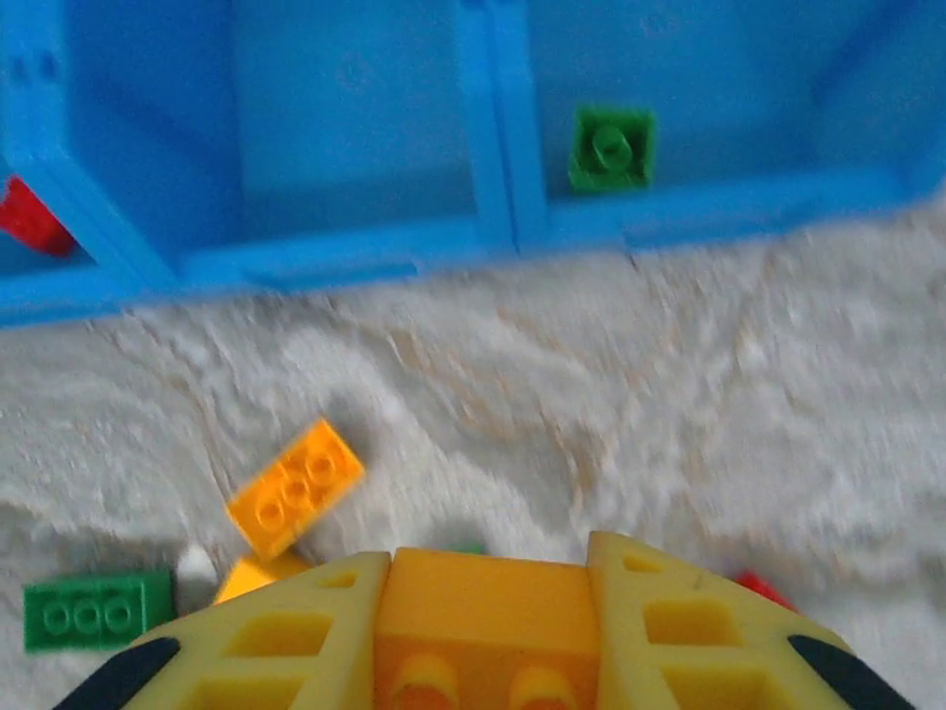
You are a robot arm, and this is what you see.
Teleop here, how wide is the upended orange lego seen at (317, 469) so I can set the jaws in cm? Answer: 3.2 centimeters.
Between the upended orange lego seen at (317, 469) and the green lego seen at (74, 613), how far is it in cm? Answer: 13.7 centimeters.
Report the longest visible dimension of the upended orange lego seen at (317, 469). Give it in cm. Answer: 6.3 centimeters.
